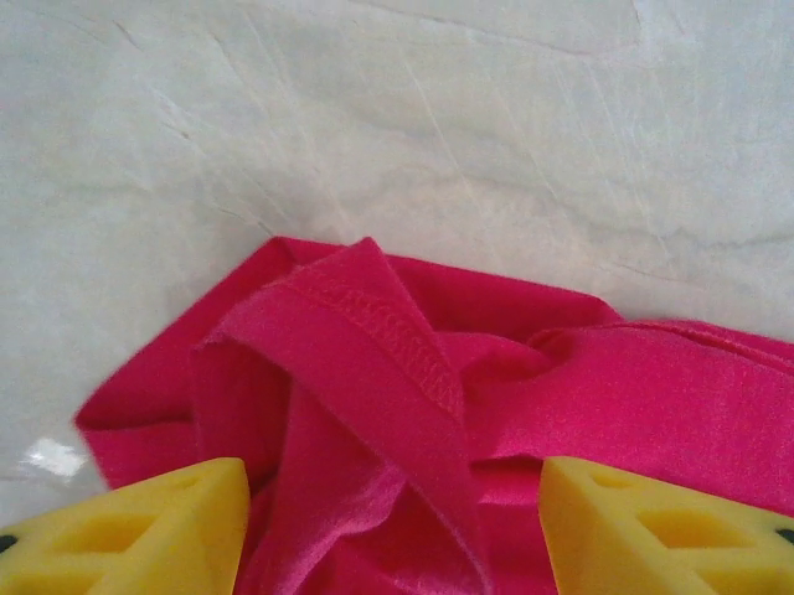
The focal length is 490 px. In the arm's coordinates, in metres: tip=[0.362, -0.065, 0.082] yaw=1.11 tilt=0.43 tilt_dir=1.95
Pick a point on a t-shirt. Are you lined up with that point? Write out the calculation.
T-shirt: at (385, 372)
Spot straight below the gripper: (390, 478)
Error right in the picture ≈ 0.001 m
Error up in the picture ≈ 0.019 m
Picture right, in the arm's axes = (cos(yaw), sin(yaw)) = (cos(1.11), sin(1.11)) = (0.445, 0.896)
Picture up, in the arm's axes = (-sin(yaw), cos(yaw)) = (-0.896, 0.445)
Move = error right × picture right + error up × picture up = 0.001 × (0.445, 0.896) + 0.019 × (-0.896, 0.445) = (-0.017, 0.009) m
Goal = tip + move = (0.362, -0.065) + (-0.017, 0.009) = (0.345, -0.056) m
Length of the move = √((-0.017)² + 0.009²) = 0.019 m
Lined up (within 0.02 m)? 0.019 < 0.02, so yes
